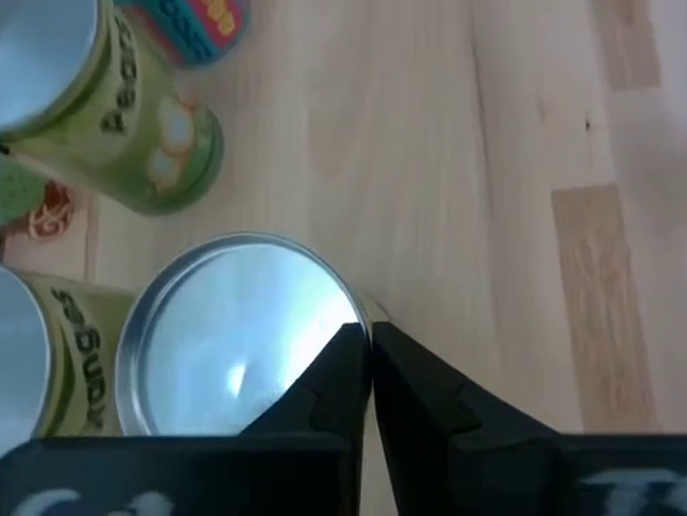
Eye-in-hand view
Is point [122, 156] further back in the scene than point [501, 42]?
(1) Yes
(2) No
2
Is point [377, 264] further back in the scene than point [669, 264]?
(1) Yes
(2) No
2
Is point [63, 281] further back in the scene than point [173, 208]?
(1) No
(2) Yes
1
